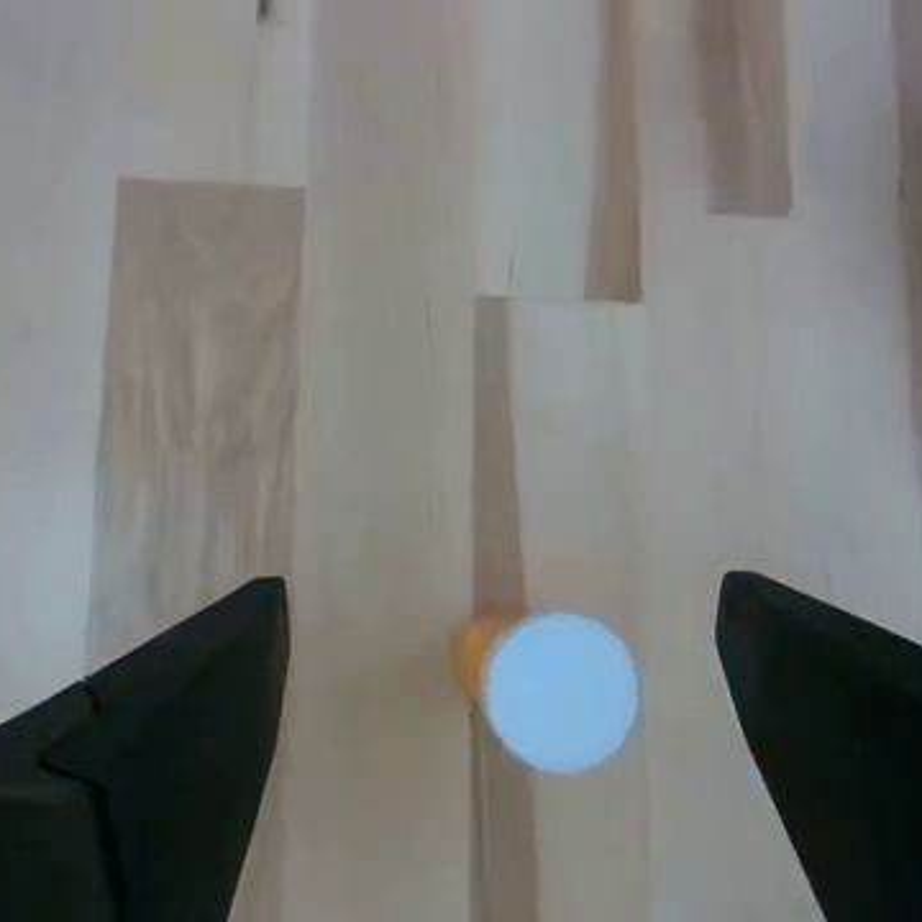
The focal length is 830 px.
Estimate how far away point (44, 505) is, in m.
0.194
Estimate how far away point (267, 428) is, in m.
0.202
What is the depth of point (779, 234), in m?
0.223
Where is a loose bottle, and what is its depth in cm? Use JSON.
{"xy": [554, 690], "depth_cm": 14.0}
